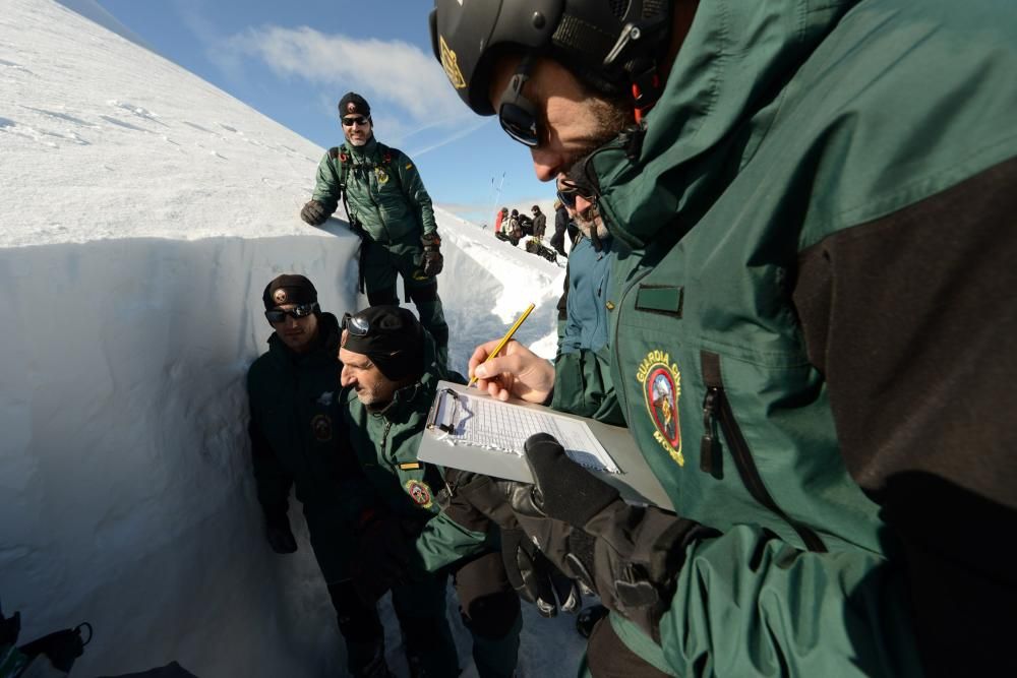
The real-world distance between the white form paper at (516,428) and the yellow pencil at (504,339) is approximately 20 cm.
The yellow pencil appears at a camera distance of 75 cm.
The distance from the camera to point (77,409) is 77 cm.
Between the black glove at (515,542) and the white form paper, the one that comes first in depth is the white form paper.
Point (933,445) appears at a camera distance of 25 cm.
In this image, the depth of point (952,284) is roughly 24 cm.
In camera coordinates, point (793,384) has a depth of 33 cm.
